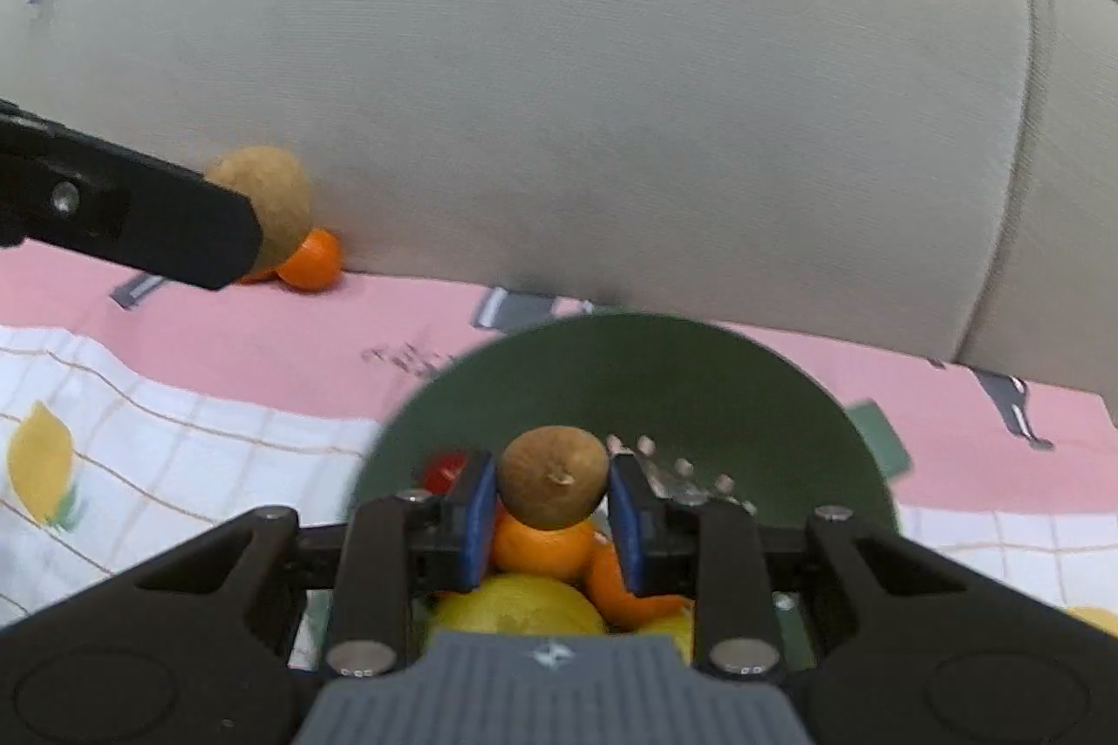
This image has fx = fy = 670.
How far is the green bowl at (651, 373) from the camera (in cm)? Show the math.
Actual size ≈ 17.1 cm
Opposite edges: (401, 408), (853, 425)
Size in pixels = √((853 − 401)² + (425 − 408)²) = 452 px
Depth = focal length × actual size ÷ size in pixels = 670 × 17.1 ÷ 452 = 25.3 cm
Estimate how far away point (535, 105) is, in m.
0.345
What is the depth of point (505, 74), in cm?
34.2
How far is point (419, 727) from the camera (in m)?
0.049
